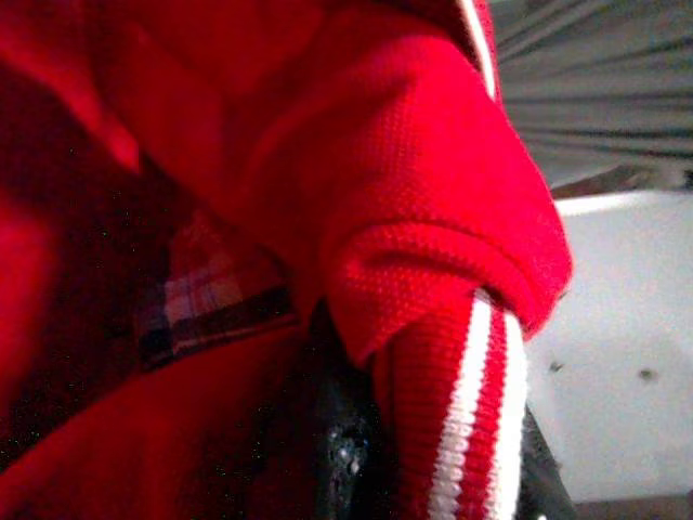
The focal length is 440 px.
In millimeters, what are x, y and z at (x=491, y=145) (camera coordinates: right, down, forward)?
(22, -16, 65)

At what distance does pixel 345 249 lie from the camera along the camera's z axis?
6.0cm

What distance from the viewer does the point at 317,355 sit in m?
0.062

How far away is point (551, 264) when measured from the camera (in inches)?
2.46

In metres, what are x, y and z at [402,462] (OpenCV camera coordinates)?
(0.007, 0.027, 0.056)

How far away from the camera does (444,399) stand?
53mm

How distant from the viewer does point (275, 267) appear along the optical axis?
111mm

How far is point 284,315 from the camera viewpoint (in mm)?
106

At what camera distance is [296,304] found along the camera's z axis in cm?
10.3

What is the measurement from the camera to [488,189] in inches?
2.39

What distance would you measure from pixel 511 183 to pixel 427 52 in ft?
0.086

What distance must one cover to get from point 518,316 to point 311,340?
0.030 metres

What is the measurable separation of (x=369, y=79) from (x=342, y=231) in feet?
0.096

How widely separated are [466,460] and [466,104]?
52 mm

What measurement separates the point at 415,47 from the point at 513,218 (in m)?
0.033

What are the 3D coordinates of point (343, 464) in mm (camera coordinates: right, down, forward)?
(0, 27, 56)

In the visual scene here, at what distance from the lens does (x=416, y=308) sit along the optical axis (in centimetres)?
5.6

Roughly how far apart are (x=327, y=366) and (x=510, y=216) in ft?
0.107
